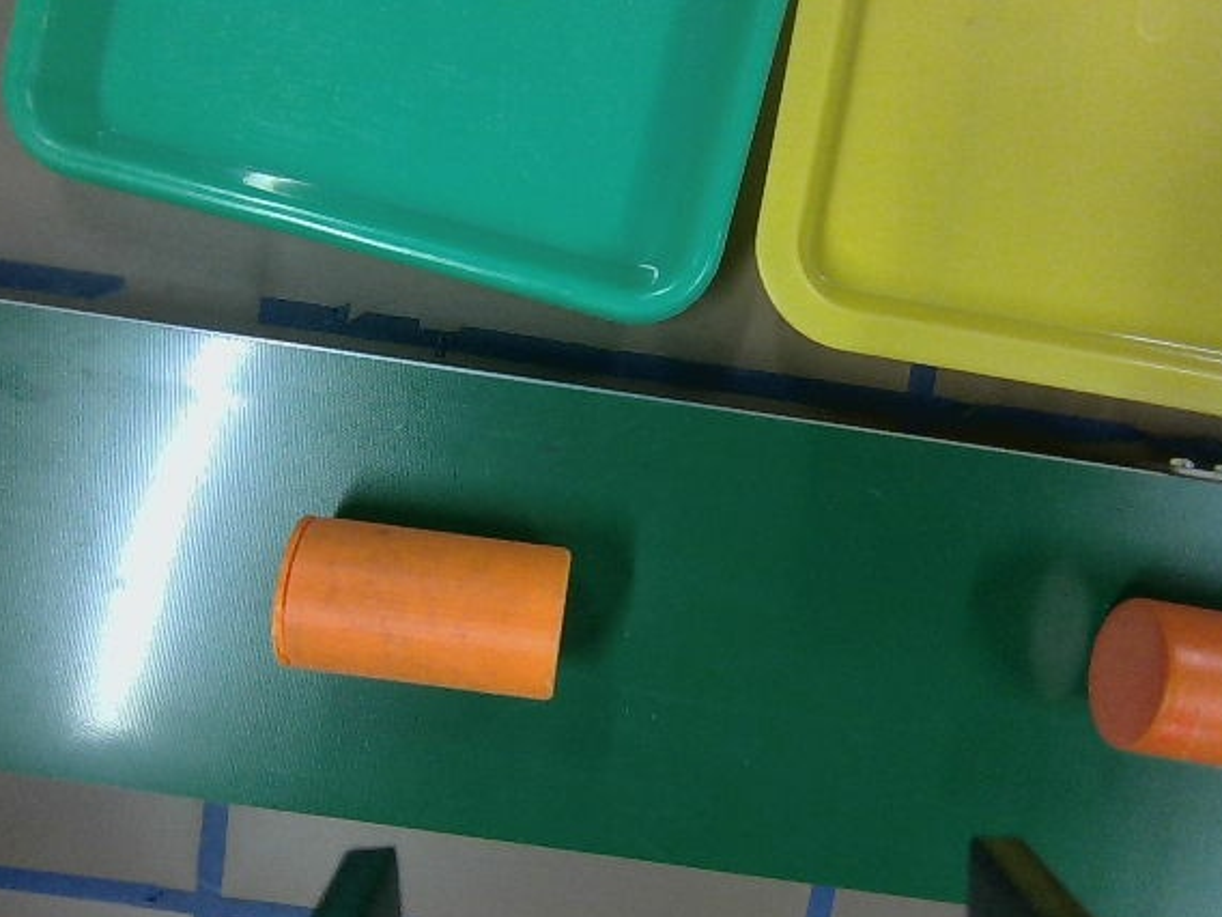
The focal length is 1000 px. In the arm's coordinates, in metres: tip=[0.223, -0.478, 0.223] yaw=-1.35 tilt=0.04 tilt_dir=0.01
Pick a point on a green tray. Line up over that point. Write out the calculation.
Green tray: pixel (545, 149)
Going straight down, the gripper lands at: (639, 657)
Offset right in the picture ≈ -0.029 m
Offset up in the picture ≈ 0.173 m
Picture right, in the arm's axes = (cos(yaw), sin(yaw)) = (cos(-1.35), sin(-1.35)) = (0.219, -0.976)
Picture up, in the arm's axes = (-sin(yaw), cos(yaw)) = (0.976, 0.219)
Move = offset right × picture right + offset up × picture up = -0.029 × (0.219, -0.976) + 0.173 × (0.976, 0.219) = (0.162, 0.066) m
New position = tip + move = (0.223, -0.478) + (0.162, 0.066) = (0.385, -0.412) m
Distance to move = √(0.162² + 0.066²) = 0.175 m
Lined up before the move (within 0.02 m)? 0.175 ≥ 0.02, so no
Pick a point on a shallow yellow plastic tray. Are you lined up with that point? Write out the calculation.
Shallow yellow plastic tray: pixel (1027, 188)
Going straight down, the gripper lands at: (639, 657)
Offset right in the picture ≈ 0.145 m
Offset up in the picture ≈ 0.157 m
Picture right, in the arm's axes = (cos(yaw), sin(yaw)) = (cos(-1.35), sin(-1.35)) = (0.219, -0.976)
Picture up, in the arm's axes = (-sin(yaw), cos(yaw)) = (0.976, 0.219)
Move = offset right × picture right + offset up × picture up = 0.145 × (0.219, -0.976) + 0.157 × (0.976, 0.219) = (0.185, -0.107) m
New position = tip + move = (0.223, -0.478) + (0.185, -0.107) = (0.408, -0.585) m
Distance to move = √(0.185² + (-0.107)²) = 0.214 m
Lined up (within 0.02 m)? 0.214 ≥ 0.02, so no
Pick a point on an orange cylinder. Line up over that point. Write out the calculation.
Orange cylinder: pixel (377, 601)
Going straight down, the gripper lands at: (639, 657)
Offset right in the picture ≈ -0.076 m
Offset up in the picture ≈ 0.024 m
Picture right, in the arm's axes = (cos(yaw), sin(yaw)) = (cos(-1.35), sin(-1.35)) = (0.219, -0.976)
Picture up, in the arm's axes = (-sin(yaw), cos(yaw)) = (0.976, 0.219)
Move = offset right × picture right + offset up × picture up = -0.076 × (0.219, -0.976) + 0.024 × (0.976, 0.219) = (0.007, 0.079) m
New position = tip + move = (0.223, -0.478) + (0.007, 0.079) = (0.230, -0.399) m
Distance to move = √(0.007² + 0.079²) = 0.079 m
Lined up before the move (within 0.02 m)? 0.079 ≥ 0.02, so no
